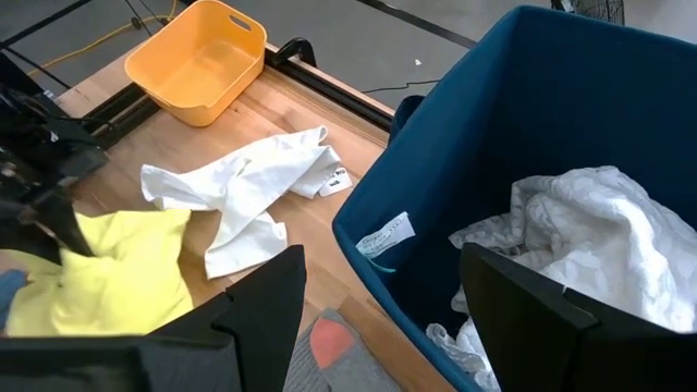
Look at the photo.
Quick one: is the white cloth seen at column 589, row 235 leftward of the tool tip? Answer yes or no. No.
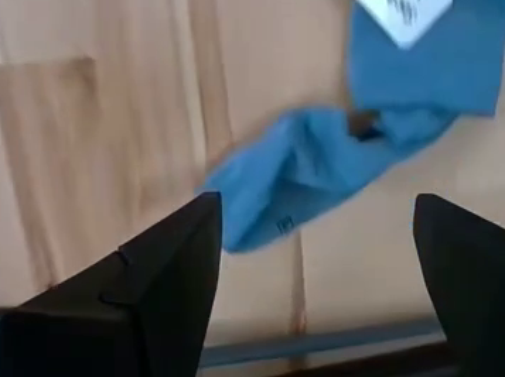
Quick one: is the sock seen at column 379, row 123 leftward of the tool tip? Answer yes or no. No.
